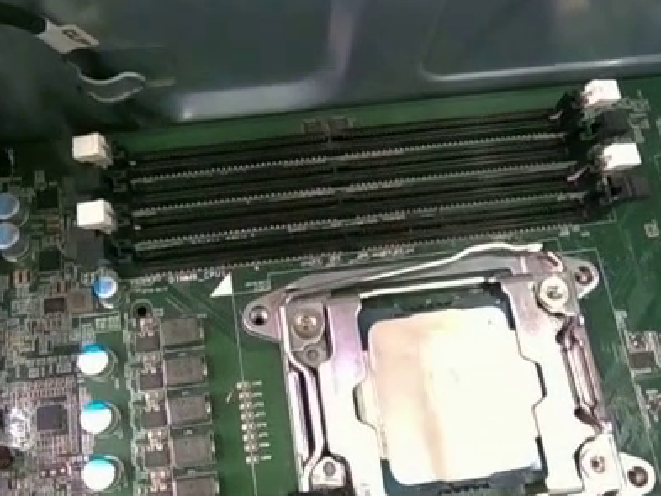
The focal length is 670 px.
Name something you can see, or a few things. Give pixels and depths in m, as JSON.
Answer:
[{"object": "cpu cover", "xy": [318, 332], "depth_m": 0.180}]

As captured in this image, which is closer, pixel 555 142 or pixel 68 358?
pixel 68 358

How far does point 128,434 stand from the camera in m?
0.172

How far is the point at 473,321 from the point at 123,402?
96mm

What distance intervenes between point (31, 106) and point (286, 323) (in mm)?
94

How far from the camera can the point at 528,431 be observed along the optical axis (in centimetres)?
17.5

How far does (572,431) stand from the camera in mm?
177

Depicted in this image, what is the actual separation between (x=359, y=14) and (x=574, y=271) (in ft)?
0.311

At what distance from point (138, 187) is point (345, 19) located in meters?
0.074

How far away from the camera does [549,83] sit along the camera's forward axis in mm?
216

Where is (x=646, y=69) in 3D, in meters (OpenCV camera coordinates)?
(0.101, -0.057, 0.221)

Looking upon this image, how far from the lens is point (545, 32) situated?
0.193 m

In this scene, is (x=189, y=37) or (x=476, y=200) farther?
(x=476, y=200)

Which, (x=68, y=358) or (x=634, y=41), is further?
(x=634, y=41)

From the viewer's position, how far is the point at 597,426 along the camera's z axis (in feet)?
0.587

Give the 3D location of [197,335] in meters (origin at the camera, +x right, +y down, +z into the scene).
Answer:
(-0.036, 0.023, 0.176)

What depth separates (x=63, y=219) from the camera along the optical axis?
7.44 inches

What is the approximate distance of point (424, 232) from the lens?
0.197 m
